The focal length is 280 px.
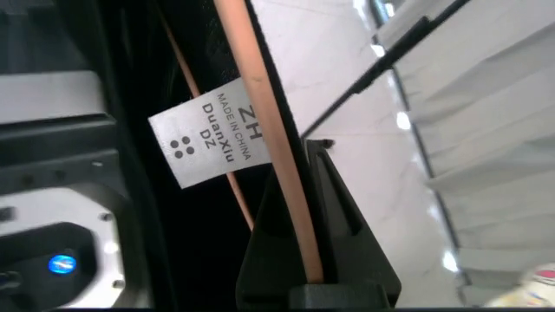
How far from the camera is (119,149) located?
299 mm

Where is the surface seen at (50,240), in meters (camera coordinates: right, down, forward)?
(-0.208, 0.078, 0.255)

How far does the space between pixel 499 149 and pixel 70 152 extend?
1594 millimetres

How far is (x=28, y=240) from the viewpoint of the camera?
248 millimetres

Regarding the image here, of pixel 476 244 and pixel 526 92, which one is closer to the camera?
pixel 526 92

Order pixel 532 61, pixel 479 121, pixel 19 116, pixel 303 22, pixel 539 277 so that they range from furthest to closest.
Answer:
pixel 303 22, pixel 479 121, pixel 532 61, pixel 539 277, pixel 19 116

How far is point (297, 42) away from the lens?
5.161ft

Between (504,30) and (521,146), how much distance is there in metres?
0.514

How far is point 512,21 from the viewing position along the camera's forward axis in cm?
118.8

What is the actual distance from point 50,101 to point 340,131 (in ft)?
4.342

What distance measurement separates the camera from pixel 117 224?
10.57 inches

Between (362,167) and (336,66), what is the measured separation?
61.4cm

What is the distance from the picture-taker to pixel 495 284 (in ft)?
4.203

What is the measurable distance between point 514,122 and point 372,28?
3.386ft

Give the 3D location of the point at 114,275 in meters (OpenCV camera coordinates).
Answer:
(-0.146, 0.108, 0.252)

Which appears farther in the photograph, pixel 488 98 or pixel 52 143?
pixel 488 98

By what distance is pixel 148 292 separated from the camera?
0.899 ft

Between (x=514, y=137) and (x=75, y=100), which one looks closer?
(x=75, y=100)

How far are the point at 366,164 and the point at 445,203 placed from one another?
0.508m

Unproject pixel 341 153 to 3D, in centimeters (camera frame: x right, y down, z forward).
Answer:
(32.9, -1.3, 141.9)

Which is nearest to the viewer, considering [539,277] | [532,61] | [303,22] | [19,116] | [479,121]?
[19,116]

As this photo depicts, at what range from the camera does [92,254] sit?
258 millimetres

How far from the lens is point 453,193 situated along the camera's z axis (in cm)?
148.4
